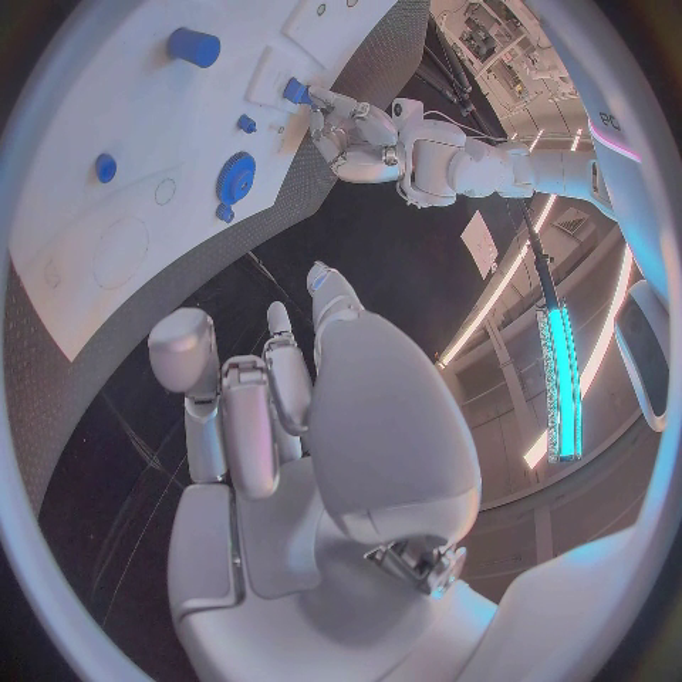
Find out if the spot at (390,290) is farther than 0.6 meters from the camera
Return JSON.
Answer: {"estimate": true}
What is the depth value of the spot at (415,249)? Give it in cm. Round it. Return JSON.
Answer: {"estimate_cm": 98}
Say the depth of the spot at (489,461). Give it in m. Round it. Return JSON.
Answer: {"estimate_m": 2.08}
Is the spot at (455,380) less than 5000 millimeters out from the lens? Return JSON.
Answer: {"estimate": true}
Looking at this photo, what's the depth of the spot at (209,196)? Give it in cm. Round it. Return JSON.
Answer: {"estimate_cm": 18}
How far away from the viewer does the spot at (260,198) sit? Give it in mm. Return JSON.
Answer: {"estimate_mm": 299}
